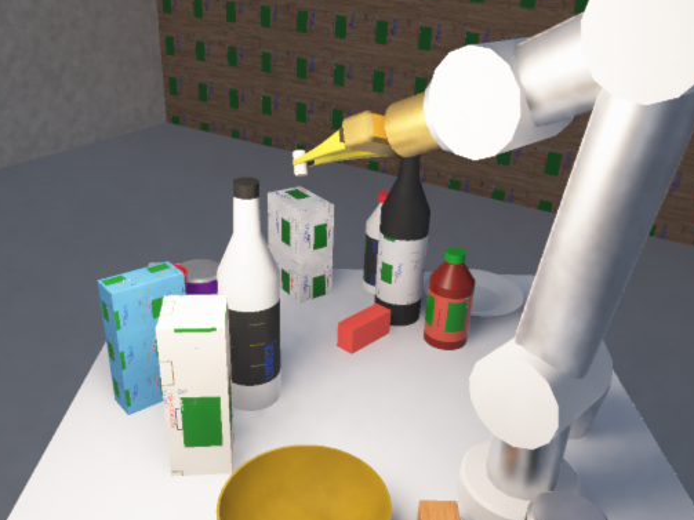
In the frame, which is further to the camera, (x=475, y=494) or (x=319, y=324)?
(x=319, y=324)

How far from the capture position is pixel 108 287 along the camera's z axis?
810 mm

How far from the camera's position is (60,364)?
7.256 ft

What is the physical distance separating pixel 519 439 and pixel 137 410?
0.49 m

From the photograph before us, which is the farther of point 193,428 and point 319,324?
point 319,324

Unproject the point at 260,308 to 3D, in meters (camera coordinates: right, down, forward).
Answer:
(-0.105, 0.058, 0.831)

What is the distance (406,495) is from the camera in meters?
0.77

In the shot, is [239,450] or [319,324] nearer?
[239,450]

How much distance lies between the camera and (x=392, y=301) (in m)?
1.08

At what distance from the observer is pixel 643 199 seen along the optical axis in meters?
0.55

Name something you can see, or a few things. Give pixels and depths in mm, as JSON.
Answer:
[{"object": "bottle", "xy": [449, 302], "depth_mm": 1007}, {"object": "box", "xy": [137, 331], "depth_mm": 839}, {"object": "can", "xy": [202, 277], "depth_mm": 1147}]

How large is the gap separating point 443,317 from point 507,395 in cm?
35.7

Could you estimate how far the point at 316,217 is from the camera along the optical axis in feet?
3.63

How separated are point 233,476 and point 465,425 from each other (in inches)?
12.61

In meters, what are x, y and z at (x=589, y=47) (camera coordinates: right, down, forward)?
(0.180, -0.157, 0.514)

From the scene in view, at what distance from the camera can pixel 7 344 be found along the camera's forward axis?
7.564 feet

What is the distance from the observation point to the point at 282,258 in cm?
116.8

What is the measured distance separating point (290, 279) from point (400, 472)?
44.9 cm
